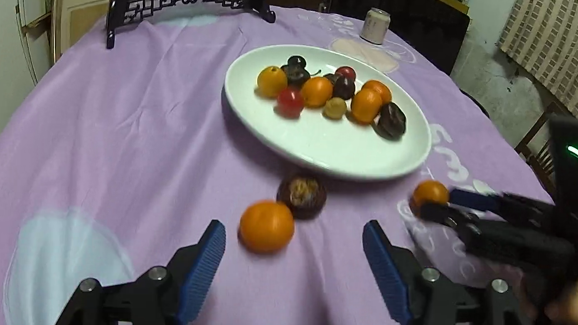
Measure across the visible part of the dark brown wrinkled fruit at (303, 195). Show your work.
Real size: about 3.8 cm
Edge pixels: (287, 179), (319, 212)
Size in pixels = sqrt((319 - 287)^2 + (212 - 179)^2) = 46 px
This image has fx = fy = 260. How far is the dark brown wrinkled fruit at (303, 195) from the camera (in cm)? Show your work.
Depth = focal length * real size / size in pixels = 260 * 3.8 / 46 = 21.5 cm
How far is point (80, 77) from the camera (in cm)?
27.3
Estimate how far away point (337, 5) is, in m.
1.12
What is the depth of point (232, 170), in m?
0.22
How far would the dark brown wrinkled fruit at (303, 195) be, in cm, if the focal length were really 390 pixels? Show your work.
Depth = focal length * real size / size in pixels = 390 * 3.8 / 46 = 32.2 cm
